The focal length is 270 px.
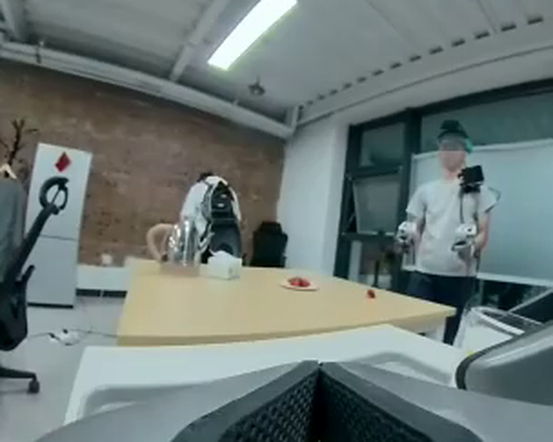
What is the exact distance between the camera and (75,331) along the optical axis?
1.759 m

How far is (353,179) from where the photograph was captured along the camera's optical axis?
336.2 centimetres

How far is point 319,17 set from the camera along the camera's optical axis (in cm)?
205.0

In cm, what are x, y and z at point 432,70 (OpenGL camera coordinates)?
(141.9, 144.0, -214.8)

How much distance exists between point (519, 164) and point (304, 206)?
8.165 feet

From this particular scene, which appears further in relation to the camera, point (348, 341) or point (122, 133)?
point (122, 133)

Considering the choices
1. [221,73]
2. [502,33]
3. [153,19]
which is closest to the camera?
[502,33]

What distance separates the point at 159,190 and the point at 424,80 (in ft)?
10.337

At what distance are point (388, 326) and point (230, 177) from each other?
3.382m

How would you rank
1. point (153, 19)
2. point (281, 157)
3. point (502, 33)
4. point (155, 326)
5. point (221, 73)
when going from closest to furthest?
point (155, 326), point (502, 33), point (153, 19), point (221, 73), point (281, 157)

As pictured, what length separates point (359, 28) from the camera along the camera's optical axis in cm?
208.8

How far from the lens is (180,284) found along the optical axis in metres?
0.834

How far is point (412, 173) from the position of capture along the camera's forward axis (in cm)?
268.8

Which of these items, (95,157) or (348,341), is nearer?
(348,341)

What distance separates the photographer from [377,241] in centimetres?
296.6

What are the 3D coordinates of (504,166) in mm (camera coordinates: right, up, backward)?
(1953, 492, -1886)

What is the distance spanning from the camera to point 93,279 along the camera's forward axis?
2815mm

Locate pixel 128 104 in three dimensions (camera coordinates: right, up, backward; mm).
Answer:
(-1783, 1377, -3008)

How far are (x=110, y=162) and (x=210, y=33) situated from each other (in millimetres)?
1775

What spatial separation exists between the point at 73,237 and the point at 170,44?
2.177 metres

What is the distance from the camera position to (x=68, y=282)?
2286mm

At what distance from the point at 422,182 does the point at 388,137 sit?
2.638ft

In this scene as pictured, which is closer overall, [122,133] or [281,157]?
[122,133]
